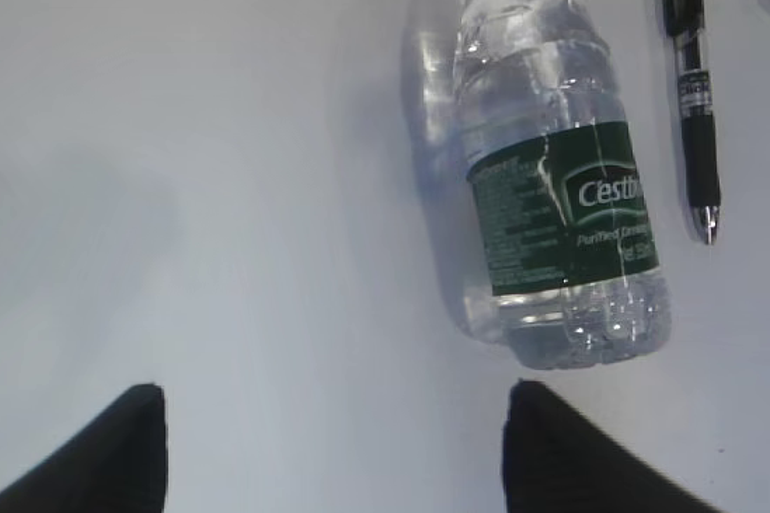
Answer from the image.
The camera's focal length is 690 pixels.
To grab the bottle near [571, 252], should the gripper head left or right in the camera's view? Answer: right
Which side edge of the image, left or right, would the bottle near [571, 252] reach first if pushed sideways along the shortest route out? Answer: right
